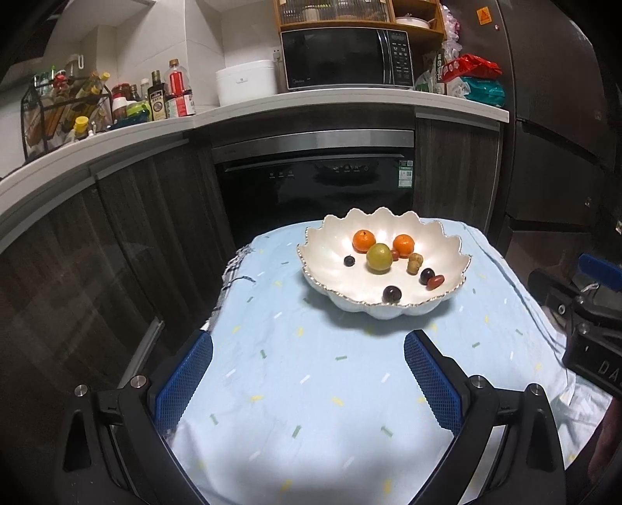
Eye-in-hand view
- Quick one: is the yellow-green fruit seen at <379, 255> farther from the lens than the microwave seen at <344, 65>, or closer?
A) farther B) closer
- B
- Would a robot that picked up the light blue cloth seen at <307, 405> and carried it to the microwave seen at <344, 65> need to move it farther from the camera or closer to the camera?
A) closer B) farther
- B
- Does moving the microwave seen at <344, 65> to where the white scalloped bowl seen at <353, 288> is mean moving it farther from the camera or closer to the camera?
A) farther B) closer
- B
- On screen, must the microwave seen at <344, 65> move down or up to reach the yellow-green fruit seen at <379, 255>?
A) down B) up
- A
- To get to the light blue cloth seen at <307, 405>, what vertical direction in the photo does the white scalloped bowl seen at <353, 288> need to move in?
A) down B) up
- A
